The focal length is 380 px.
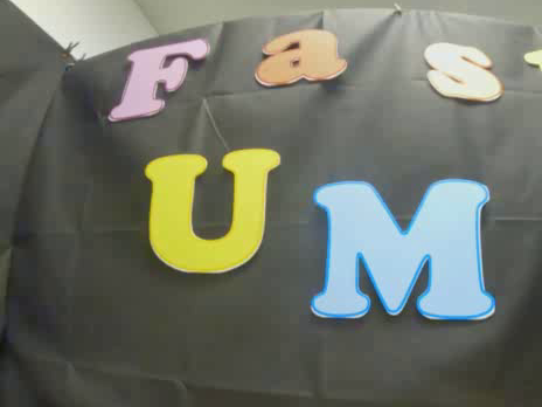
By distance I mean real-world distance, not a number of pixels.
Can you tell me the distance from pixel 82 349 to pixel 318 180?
0.649 metres

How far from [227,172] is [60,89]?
66.1cm

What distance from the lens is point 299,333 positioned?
638mm

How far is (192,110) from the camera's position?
0.850m

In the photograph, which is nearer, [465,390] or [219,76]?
[465,390]

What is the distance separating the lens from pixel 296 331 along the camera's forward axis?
0.641m

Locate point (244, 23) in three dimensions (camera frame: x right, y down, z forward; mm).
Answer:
(-79, -570, 920)

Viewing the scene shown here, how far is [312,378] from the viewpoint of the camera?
60.3 centimetres

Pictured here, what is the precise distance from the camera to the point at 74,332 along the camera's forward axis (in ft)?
2.332

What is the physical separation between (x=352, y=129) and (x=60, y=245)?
2.322 feet

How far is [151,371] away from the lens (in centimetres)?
66.4

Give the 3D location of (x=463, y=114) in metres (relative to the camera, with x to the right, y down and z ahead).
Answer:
(0.396, -0.243, 0.714)

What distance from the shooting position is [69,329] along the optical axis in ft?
2.344

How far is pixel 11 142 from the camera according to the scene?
835 mm

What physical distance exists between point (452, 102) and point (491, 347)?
1.907 ft

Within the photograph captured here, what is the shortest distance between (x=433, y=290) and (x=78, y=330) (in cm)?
74.5

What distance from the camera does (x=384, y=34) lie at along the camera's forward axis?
0.818 m

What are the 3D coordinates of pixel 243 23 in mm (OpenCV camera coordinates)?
(-82, -571, 921)

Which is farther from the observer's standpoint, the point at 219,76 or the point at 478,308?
the point at 219,76

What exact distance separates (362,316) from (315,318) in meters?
0.086
